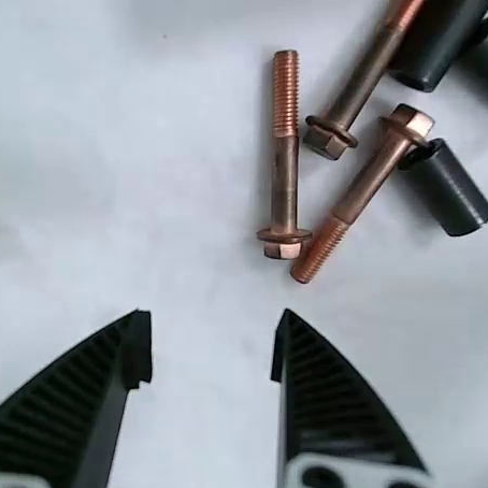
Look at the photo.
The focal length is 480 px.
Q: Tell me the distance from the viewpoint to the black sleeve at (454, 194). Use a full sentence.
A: Seen from the camera, the black sleeve at (454, 194) lies at a depth of 177 millimetres.
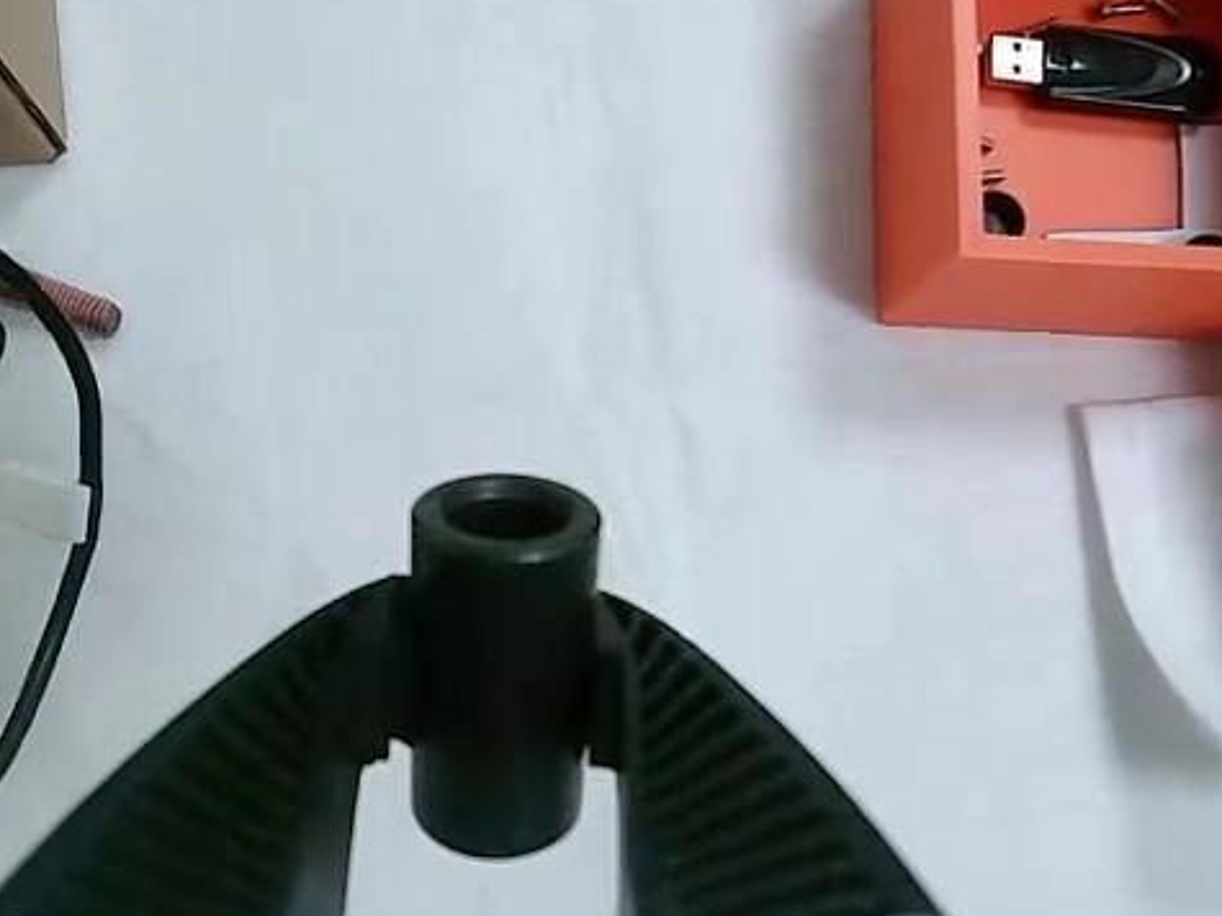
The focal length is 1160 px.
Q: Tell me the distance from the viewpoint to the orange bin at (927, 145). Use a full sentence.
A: Seen from the camera, the orange bin at (927, 145) lies at a depth of 265 millimetres.
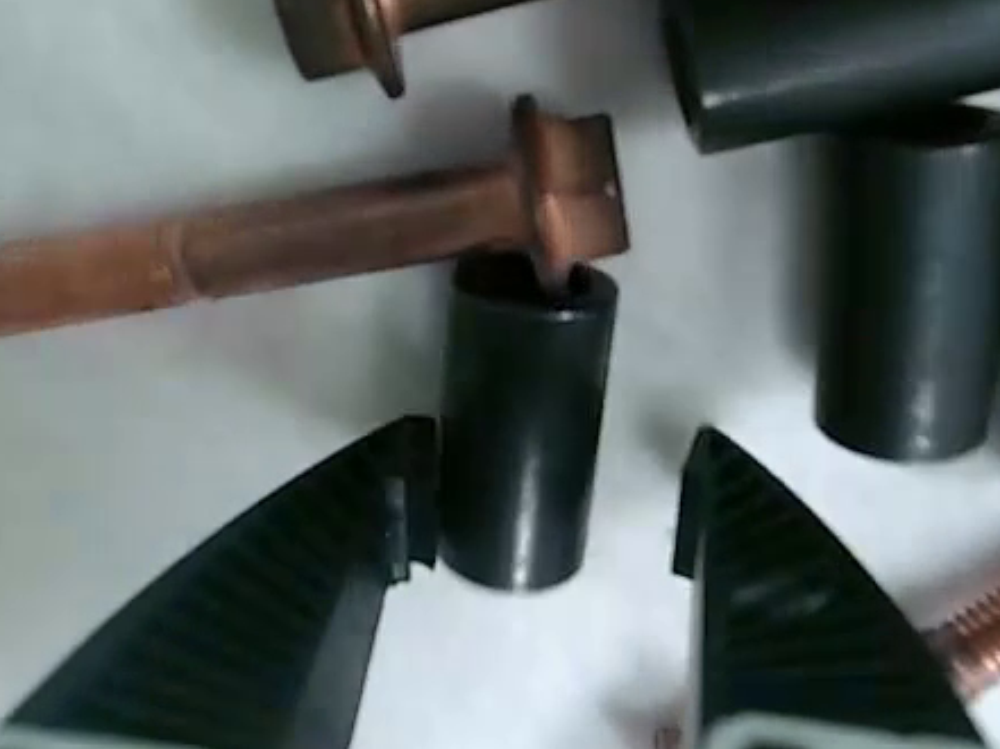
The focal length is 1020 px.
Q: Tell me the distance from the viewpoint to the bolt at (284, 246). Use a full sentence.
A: Seen from the camera, the bolt at (284, 246) lies at a depth of 136 millimetres.
